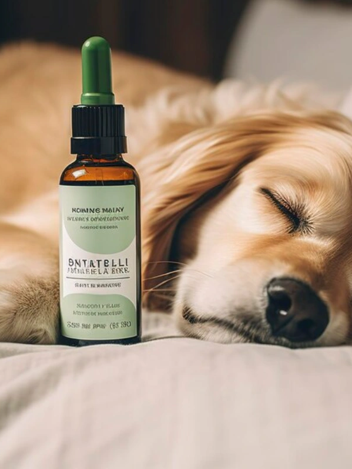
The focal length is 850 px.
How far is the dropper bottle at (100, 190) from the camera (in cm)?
32.5
